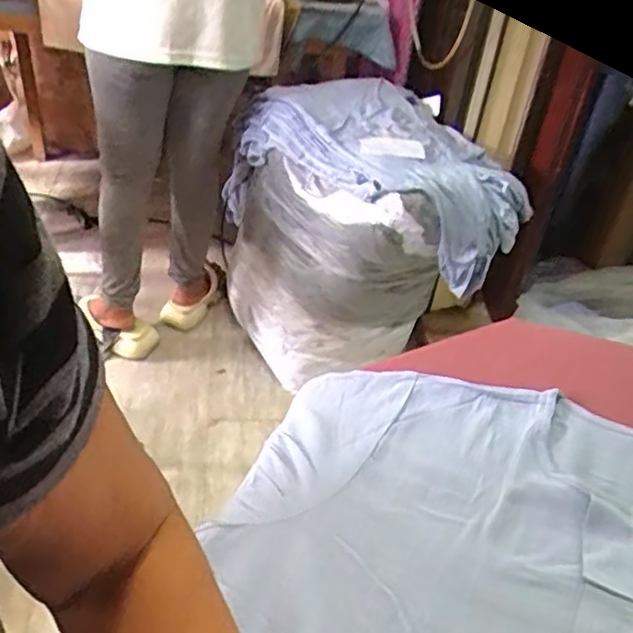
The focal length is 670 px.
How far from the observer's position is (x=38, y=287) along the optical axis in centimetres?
18.3

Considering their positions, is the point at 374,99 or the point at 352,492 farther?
the point at 374,99

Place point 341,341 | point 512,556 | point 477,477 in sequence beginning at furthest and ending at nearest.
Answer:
point 341,341
point 477,477
point 512,556

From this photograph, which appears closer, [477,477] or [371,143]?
[477,477]

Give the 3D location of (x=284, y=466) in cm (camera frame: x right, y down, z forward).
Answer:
(-2.3, 11.1, 49.3)

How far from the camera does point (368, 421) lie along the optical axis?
531mm

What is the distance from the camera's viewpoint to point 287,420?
529 millimetres

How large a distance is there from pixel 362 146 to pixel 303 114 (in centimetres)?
14.4

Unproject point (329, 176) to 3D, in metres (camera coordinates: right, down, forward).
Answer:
(0.029, -0.306, 1.460)

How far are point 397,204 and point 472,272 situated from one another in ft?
1.019

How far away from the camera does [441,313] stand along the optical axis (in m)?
1.931

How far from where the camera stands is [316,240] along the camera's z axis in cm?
151.3

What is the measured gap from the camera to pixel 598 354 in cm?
67.7

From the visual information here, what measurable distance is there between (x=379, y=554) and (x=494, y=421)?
6.32 inches

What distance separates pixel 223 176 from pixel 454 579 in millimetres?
1475

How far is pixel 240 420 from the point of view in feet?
5.274

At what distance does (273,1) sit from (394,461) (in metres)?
1.367

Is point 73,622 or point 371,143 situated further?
point 371,143

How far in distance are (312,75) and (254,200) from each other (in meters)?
0.378

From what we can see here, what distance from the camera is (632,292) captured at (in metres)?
2.010

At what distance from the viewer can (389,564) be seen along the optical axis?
0.432 m

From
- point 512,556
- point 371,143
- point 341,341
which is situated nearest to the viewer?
point 512,556

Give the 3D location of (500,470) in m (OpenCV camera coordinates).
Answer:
(0.137, 0.114, 0.496)
